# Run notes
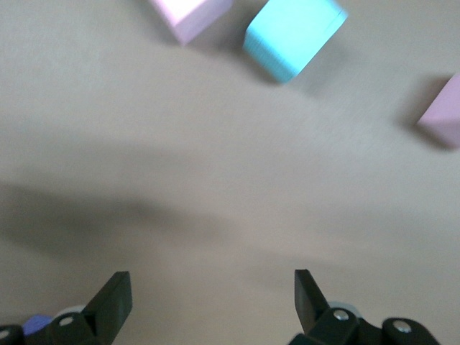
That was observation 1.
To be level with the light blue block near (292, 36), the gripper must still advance 9.2cm.
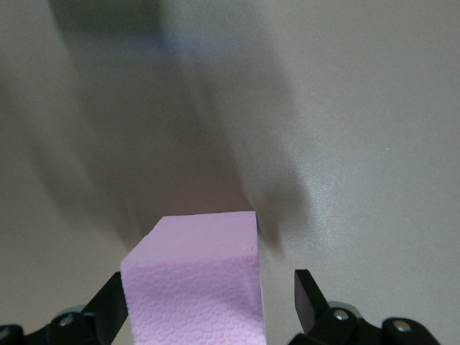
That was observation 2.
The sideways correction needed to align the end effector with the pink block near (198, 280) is 0.3cm to the left.
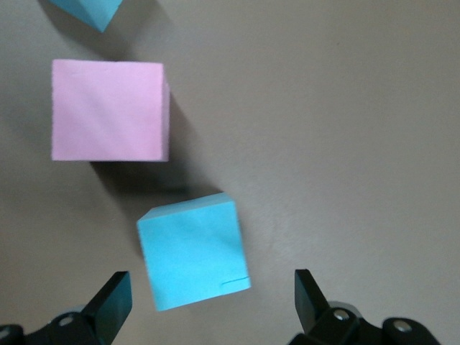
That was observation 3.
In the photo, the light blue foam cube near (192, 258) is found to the left of the gripper.
